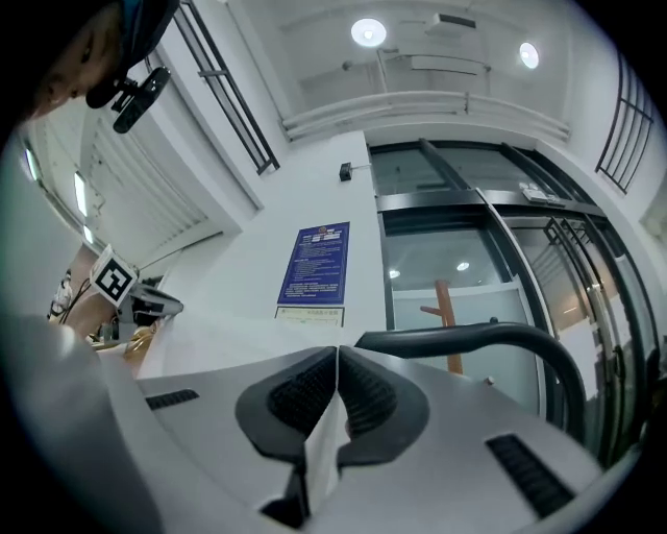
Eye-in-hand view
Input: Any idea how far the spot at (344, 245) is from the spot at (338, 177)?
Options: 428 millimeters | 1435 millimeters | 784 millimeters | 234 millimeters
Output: 784 millimeters
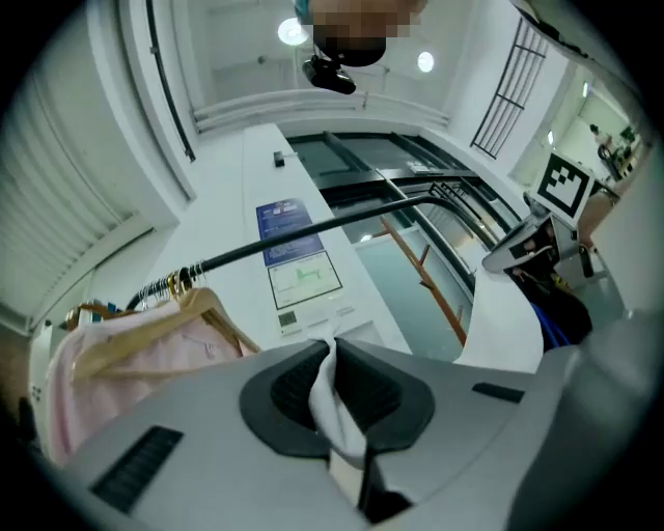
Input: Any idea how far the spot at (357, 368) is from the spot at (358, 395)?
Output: 19 millimeters
